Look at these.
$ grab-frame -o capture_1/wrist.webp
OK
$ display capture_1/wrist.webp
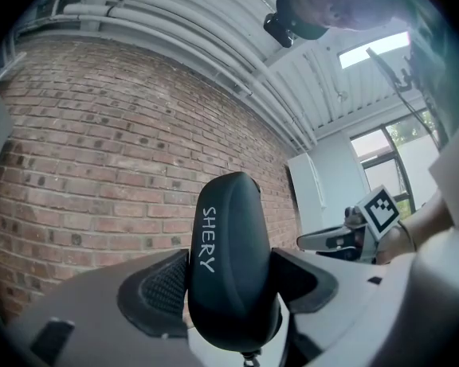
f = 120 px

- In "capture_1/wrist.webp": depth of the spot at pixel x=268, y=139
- 141.8 centimetres
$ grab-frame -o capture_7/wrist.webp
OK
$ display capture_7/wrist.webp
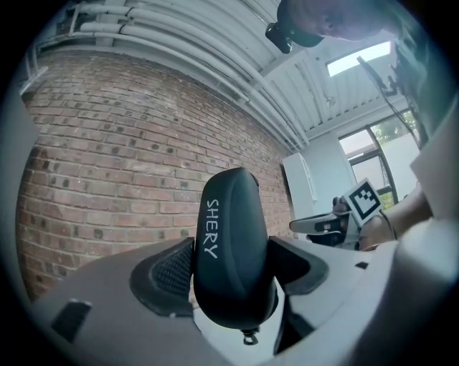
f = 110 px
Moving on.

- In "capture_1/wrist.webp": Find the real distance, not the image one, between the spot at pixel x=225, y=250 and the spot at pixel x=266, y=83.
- 181.9 centimetres
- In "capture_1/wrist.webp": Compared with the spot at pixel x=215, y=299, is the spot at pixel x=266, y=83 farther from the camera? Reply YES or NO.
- YES
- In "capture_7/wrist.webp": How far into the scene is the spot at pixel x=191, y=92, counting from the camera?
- 74.7 centimetres
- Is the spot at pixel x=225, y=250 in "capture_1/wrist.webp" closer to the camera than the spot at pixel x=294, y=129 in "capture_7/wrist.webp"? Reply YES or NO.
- YES
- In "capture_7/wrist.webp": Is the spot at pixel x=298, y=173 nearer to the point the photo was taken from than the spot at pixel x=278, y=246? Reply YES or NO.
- NO
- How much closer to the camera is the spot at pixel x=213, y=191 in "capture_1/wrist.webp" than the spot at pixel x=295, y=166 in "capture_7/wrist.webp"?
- 120.4 centimetres
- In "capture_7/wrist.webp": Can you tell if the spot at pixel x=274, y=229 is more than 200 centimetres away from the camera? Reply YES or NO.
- NO
